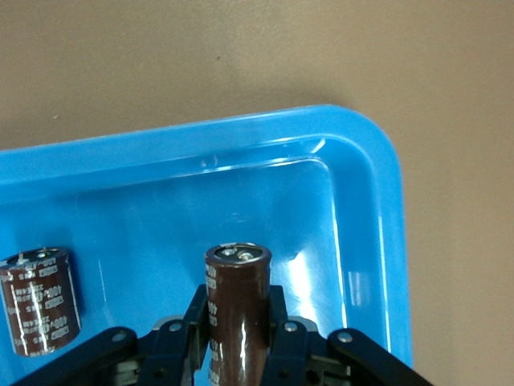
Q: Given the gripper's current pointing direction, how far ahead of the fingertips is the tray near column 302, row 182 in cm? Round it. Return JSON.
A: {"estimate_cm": 1}
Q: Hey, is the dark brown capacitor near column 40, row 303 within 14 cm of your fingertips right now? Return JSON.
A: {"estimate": true}
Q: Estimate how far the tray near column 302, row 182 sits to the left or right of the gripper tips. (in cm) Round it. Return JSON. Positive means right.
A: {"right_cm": 3}
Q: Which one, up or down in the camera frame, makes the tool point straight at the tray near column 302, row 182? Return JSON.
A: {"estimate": "up"}
